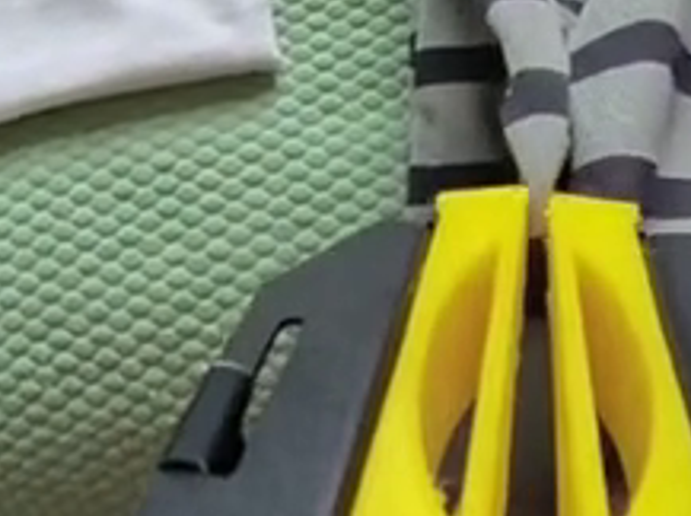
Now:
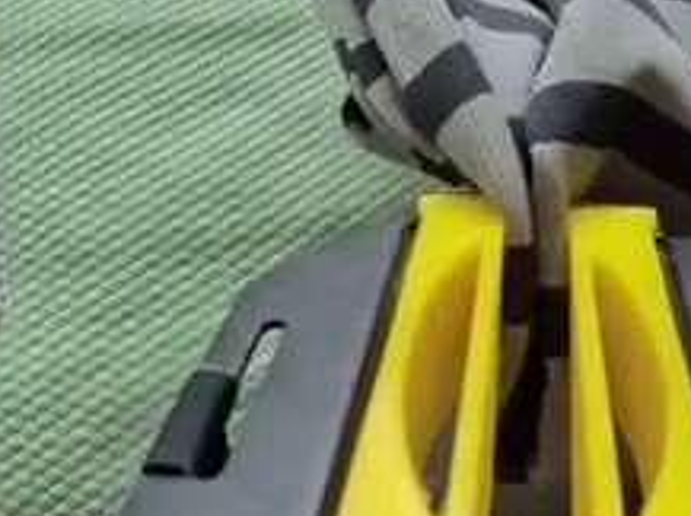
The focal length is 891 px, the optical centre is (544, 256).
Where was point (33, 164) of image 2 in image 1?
out of view
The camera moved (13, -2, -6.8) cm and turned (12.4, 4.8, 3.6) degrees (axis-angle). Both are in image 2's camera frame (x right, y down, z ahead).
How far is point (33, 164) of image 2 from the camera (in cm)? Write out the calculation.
In image 1: out of view, so can't triangulate
Estimated depth ≈ 39.2 cm
